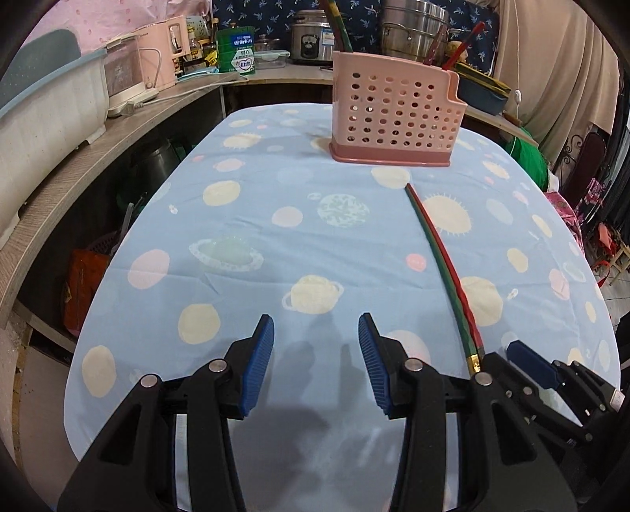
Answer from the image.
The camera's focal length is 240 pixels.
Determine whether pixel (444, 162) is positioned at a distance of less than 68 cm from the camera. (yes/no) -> Yes
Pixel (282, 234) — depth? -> Estimated at 21.7 cm.
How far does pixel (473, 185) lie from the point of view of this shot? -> Roughly 28.5 cm.
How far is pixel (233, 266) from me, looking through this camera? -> I'd say 19.3 cm.
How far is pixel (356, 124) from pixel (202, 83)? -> Around 48.9 cm, point to point.
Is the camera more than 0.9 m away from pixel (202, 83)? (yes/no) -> No
